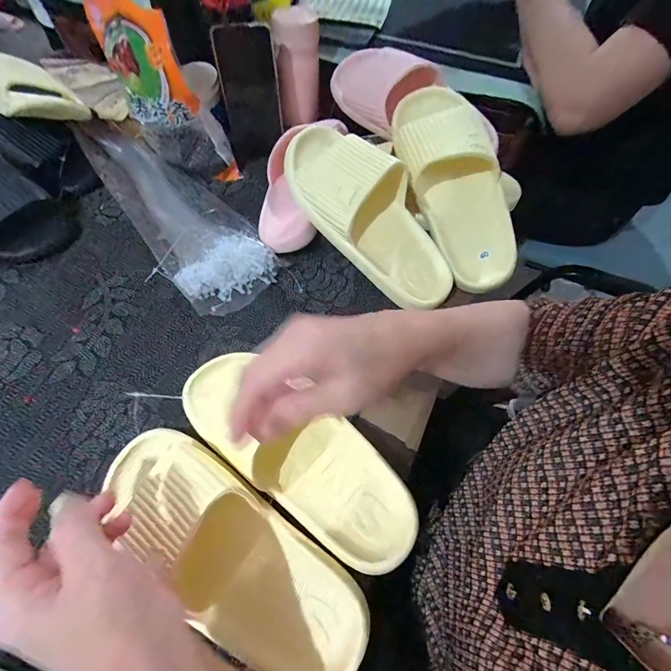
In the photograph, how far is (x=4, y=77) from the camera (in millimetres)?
469

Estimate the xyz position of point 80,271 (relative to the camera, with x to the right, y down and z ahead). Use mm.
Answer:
(-328, -82, 460)

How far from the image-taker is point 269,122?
53.8 centimetres

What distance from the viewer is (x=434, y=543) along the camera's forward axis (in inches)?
14.55

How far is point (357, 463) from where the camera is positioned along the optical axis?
0.32 metres

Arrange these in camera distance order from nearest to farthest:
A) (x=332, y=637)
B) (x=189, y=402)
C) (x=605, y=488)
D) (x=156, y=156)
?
(x=605, y=488)
(x=332, y=637)
(x=189, y=402)
(x=156, y=156)

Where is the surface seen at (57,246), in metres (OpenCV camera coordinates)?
(-0.369, -0.118, 0.476)

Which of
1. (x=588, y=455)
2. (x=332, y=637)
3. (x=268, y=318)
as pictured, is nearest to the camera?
(x=588, y=455)

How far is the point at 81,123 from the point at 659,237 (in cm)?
116.2

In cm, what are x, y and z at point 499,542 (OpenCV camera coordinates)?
(12.6, 15.9, 27.5)

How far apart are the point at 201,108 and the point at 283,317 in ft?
1.00

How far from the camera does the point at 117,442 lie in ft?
1.15

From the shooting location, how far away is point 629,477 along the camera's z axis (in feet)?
0.65

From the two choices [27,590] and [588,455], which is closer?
[27,590]

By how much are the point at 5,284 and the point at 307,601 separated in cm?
50.0

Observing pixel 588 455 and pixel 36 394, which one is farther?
pixel 36 394

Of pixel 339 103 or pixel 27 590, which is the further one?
pixel 339 103

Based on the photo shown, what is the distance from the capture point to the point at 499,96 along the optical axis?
49.6 cm

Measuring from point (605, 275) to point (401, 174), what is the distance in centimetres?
54.7

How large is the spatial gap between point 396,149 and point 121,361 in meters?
0.43

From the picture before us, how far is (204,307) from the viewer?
1.382 feet

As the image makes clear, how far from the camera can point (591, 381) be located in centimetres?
24.9

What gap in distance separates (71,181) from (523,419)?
2.134 ft
